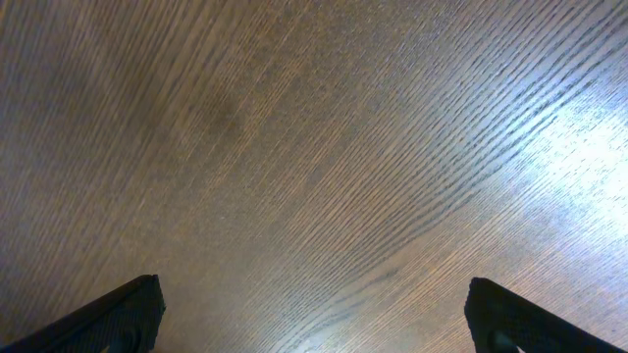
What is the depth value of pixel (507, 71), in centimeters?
Around 16.9 centimeters
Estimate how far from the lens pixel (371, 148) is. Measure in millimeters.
Around 188 millimeters
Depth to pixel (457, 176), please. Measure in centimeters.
Around 19.3 centimeters
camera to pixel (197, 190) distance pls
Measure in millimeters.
Around 201 millimeters
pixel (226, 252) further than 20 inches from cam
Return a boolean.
False
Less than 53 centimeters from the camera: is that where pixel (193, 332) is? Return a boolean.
True
